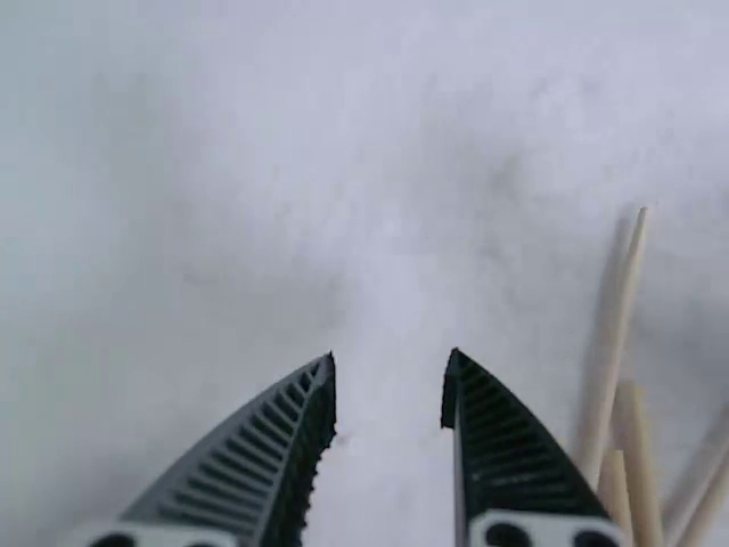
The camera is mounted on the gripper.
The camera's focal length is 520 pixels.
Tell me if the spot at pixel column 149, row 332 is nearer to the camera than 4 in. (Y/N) N
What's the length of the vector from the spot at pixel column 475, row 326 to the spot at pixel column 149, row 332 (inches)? 4
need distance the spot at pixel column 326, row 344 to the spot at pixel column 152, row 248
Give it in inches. 3
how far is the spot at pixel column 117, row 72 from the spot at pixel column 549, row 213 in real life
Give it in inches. 6
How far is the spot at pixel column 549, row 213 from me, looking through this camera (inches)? 7
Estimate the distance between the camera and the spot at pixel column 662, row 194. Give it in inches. 7
